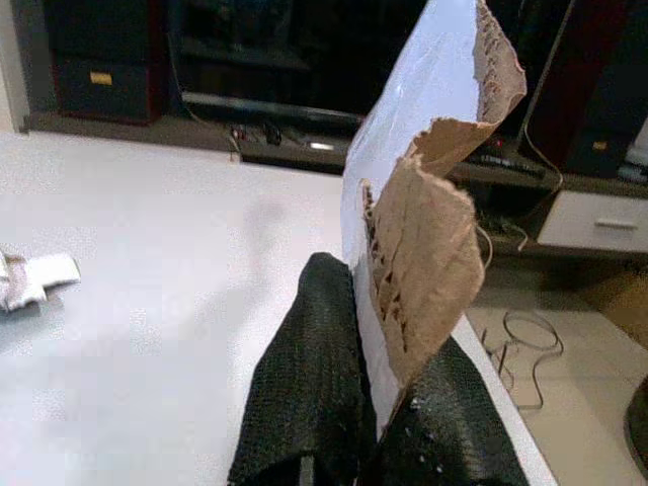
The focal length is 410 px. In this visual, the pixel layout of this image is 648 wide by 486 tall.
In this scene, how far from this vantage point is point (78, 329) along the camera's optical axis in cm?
26.7

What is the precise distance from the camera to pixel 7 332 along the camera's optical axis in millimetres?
257

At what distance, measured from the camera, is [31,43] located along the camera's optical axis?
1018 millimetres

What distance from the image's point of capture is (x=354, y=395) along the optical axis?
0.199 feet

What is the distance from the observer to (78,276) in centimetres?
30.6

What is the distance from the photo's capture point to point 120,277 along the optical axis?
32.1 cm

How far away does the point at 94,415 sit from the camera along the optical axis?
0.22m

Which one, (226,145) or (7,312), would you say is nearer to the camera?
(7,312)

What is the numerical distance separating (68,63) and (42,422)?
1036 millimetres

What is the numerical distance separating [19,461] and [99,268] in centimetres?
16.2

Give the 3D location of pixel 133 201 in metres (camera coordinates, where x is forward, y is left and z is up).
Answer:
(0.448, 0.212, 0.040)

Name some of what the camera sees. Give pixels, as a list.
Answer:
- ripped white mailer (425,172)

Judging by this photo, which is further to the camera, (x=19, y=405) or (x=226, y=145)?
(x=226, y=145)

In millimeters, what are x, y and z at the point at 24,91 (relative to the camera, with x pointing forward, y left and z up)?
(1015, 754, 368)

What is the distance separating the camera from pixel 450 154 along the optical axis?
6.9 centimetres

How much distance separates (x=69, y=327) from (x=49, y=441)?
0.09 meters

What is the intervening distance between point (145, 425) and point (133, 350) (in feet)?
0.19

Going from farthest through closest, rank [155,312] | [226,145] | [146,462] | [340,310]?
[226,145]
[155,312]
[146,462]
[340,310]
